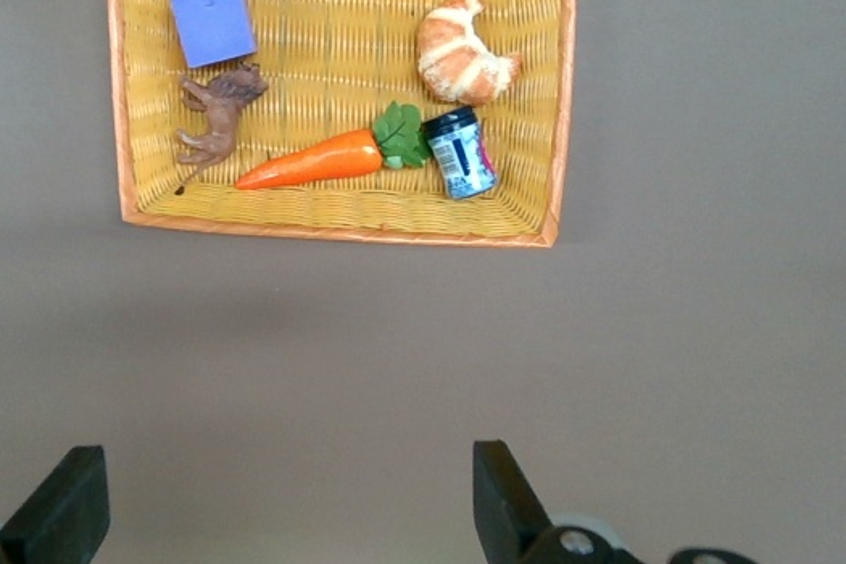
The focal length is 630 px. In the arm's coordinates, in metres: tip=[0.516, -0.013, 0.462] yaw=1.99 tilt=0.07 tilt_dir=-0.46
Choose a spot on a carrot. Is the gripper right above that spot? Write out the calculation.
Carrot: at (316, 163)
Where the gripper would land: (341, 218)
Gap right in the image ≈ -0.023 m
Gap up in the image ≈ 0.049 m
Image right, in the arm's axes = (cos(yaw), sin(yaw)) = (cos(1.99), sin(1.99)) = (-0.407, 0.913)
Image up, in the arm's axes = (-sin(yaw), cos(yaw)) = (-0.913, -0.407)
Move = gap right * image right + gap up * image up = -0.023 * (-0.407, 0.913) + 0.049 * (-0.913, -0.407) = (-0.035, -0.041) m
Goal = tip + move = (0.516, -0.013) + (-0.035, -0.041) = (0.481, -0.054) m
Distance to move = sqrt((-0.035)^2 + (-0.041)^2) = 0.054 m
Lined up (within 0.02 m)? 0.054 >= 0.02, so no
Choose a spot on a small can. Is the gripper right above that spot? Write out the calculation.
Small can: at (460, 153)
Where the gripper would land: (341, 218)
Gap right in the image ≈ 0.107 m
Gap up in the image ≈ 0.058 m
Image right, in the arm's axes = (cos(yaw), sin(yaw)) = (cos(1.99), sin(1.99)) = (-0.407, 0.913)
Image up, in the arm's axes = (-sin(yaw), cos(yaw)) = (-0.913, -0.407)
Move = gap right * image right + gap up * image up = 0.107 * (-0.407, 0.913) + 0.058 * (-0.913, -0.407) = (-0.097, 0.074) m
Goal = tip + move = (0.516, -0.013) + (-0.097, 0.074) = (0.419, 0.061) m
Distance to move = sqrt((-0.097)^2 + 0.074^2) = 0.122 m
Lined up (within 0.02 m)? 0.122 >= 0.02, so no
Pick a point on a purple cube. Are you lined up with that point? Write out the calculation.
Purple cube: at (215, 23)
Where the gripper would land: (341, 218)
Gap right in the image ≈ -0.105 m
Gap up in the image ≈ 0.172 m
Image right, in the arm's axes = (cos(yaw), sin(yaw)) = (cos(1.99), sin(1.99)) = (-0.407, 0.913)
Image up, in the arm's axes = (-sin(yaw), cos(yaw)) = (-0.913, -0.407)
Move = gap right * image right + gap up * image up = -0.105 * (-0.407, 0.913) + 0.172 * (-0.913, -0.407) = (-0.114, -0.166) m
Goal = tip + move = (0.516, -0.013) + (-0.114, -0.166) = (0.402, -0.179) m
Distance to move = sqrt((-0.114)^2 + (-0.166)^2) = 0.201 m
Lined up (within 0.02 m)? 0.201 >= 0.02, so no
